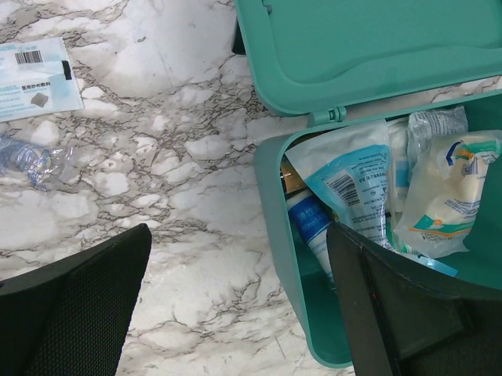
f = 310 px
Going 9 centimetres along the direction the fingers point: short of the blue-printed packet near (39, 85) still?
yes
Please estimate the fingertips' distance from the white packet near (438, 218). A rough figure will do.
16 centimetres
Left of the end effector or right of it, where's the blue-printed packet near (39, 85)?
left
